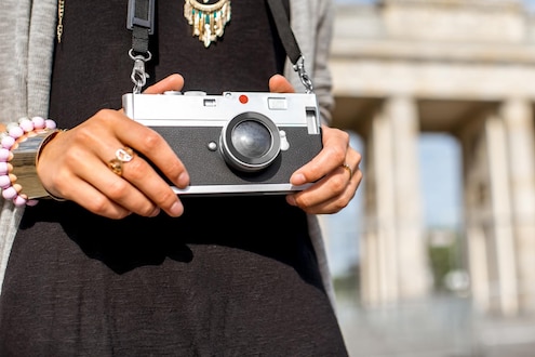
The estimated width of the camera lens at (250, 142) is 4.4 cm.
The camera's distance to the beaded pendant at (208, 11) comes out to 82.8 cm.
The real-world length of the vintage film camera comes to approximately 14.2 cm.
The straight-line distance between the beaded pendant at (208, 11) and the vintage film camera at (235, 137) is 16.2 cm.
